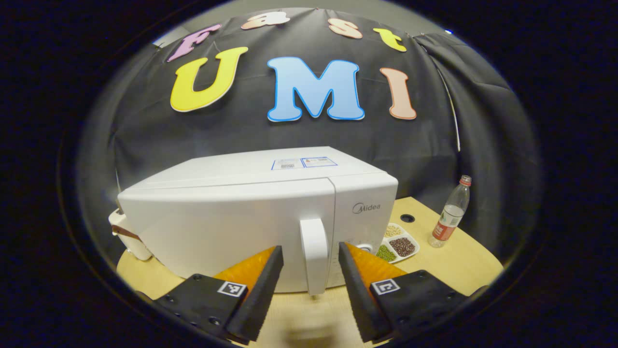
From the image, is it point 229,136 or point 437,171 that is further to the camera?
point 437,171

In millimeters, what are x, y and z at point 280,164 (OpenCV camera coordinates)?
(-42, -22, 223)

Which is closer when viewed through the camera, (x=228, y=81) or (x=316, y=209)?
(x=316, y=209)

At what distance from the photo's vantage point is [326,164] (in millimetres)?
216

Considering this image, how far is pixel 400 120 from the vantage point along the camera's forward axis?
556mm

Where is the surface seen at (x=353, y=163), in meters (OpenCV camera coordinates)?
(0.065, -0.024, 0.216)

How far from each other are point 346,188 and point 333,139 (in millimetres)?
441

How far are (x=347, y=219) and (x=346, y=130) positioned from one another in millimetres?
473

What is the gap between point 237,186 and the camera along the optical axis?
144mm

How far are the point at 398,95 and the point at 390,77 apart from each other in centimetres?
10.9

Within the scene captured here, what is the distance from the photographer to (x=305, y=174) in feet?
0.557

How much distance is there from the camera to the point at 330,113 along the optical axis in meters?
0.517

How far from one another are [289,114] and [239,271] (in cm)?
52.4

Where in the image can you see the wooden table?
(463,270)

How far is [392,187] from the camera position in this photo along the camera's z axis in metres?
0.149

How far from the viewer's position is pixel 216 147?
1.544 feet

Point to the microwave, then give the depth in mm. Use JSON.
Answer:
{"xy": [251, 212], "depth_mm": 135}

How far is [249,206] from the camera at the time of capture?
0.132 m
